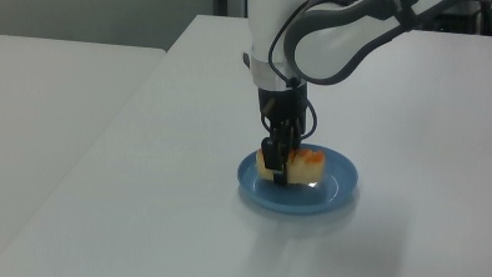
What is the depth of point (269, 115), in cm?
117.6
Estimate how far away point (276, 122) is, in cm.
117.6
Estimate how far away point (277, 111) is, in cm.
116.3
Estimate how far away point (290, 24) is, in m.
1.069
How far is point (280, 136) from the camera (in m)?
1.185
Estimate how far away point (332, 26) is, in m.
0.960
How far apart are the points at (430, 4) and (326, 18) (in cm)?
12.3
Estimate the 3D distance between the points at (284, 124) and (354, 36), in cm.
24.4
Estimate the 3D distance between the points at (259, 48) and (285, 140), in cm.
16.5
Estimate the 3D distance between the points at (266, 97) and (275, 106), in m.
0.019
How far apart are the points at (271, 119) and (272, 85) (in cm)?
6.4
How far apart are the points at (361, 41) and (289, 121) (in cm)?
25.6
